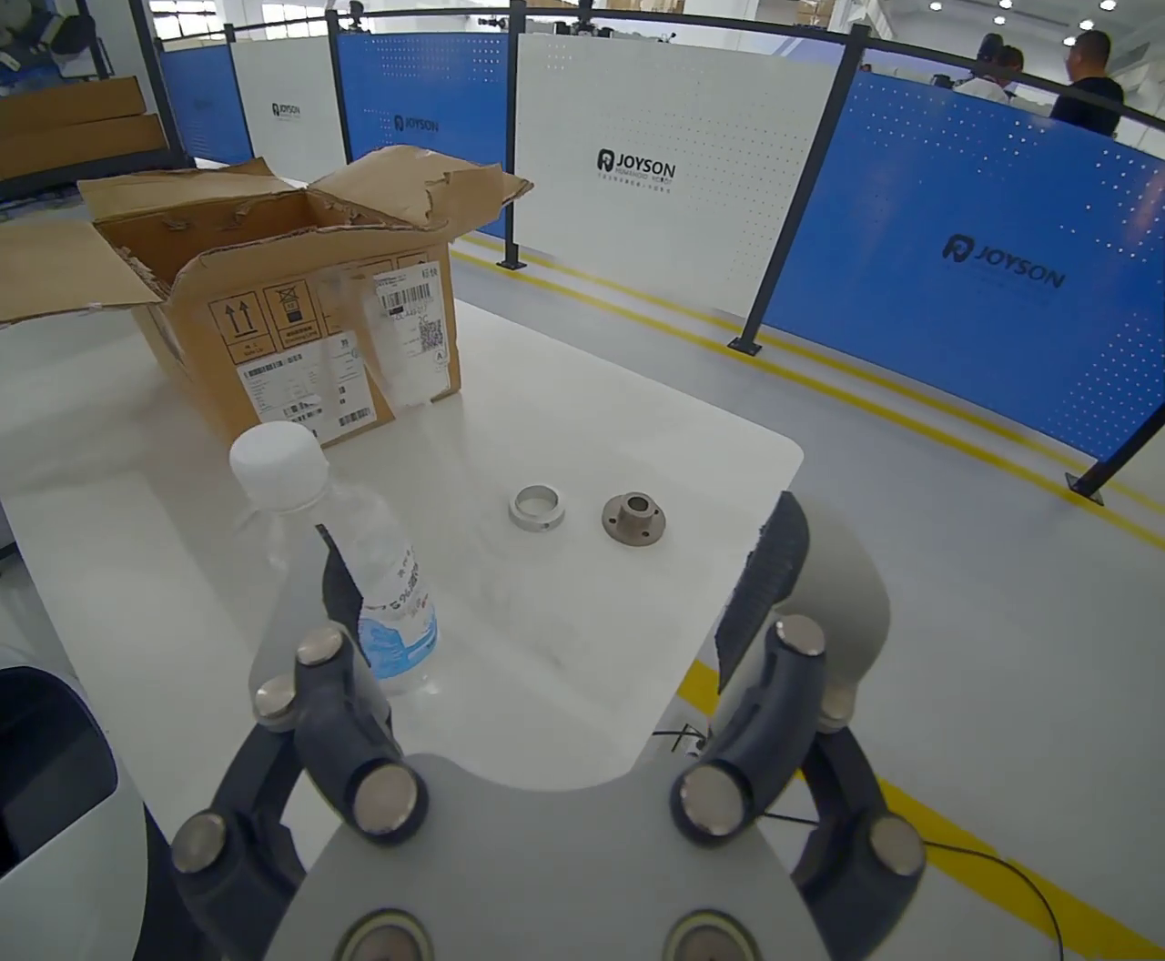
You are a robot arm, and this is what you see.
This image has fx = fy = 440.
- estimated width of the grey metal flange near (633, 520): 5 centimetres
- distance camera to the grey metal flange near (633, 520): 36 centimetres
